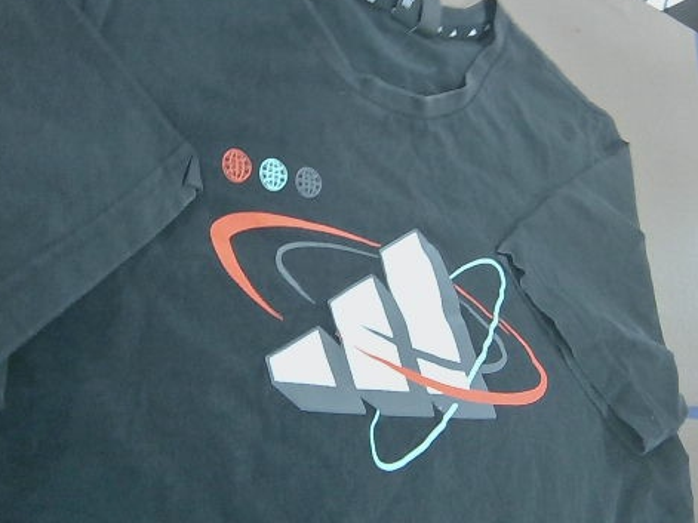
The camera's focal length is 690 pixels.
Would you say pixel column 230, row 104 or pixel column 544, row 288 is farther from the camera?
Checking pixel column 230, row 104 against pixel column 544, row 288, the farther from the camera turns out to be pixel column 544, row 288.

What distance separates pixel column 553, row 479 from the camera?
The range from the camera to pixel column 553, row 479 is 46.8 cm.

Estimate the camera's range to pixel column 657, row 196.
In this image, the depth of pixel column 657, row 196 is roughly 63.2 cm.

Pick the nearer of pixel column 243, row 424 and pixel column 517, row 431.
Between pixel column 243, row 424 and pixel column 517, row 431, the one closer to the camera is pixel column 243, row 424.

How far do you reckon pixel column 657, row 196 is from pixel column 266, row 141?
The 3D distance between pixel column 657, row 196 and pixel column 266, row 141 comes to 41.0 cm.

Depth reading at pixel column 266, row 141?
The z-distance from the camera to pixel column 266, row 141 is 38.1 cm.

